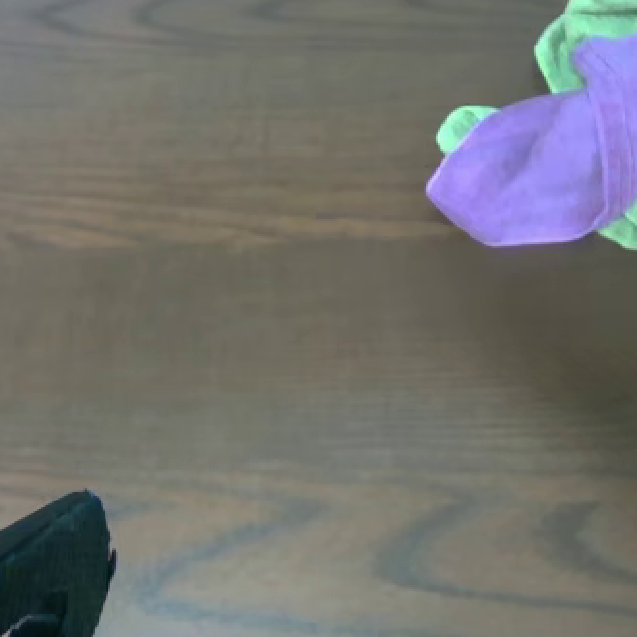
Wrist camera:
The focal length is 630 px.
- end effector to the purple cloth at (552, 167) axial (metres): 0.341
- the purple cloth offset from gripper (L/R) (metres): right 0.096
